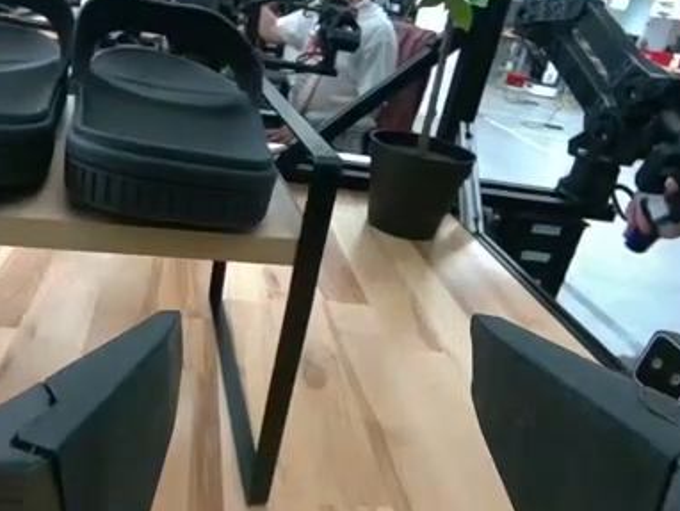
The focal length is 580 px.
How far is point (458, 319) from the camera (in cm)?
51.2
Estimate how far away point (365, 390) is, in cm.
39.9
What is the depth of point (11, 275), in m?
0.449
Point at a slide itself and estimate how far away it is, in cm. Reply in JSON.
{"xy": [170, 164], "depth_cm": 20.8}
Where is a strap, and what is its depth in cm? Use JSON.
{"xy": [198, 31], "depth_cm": 29.3}
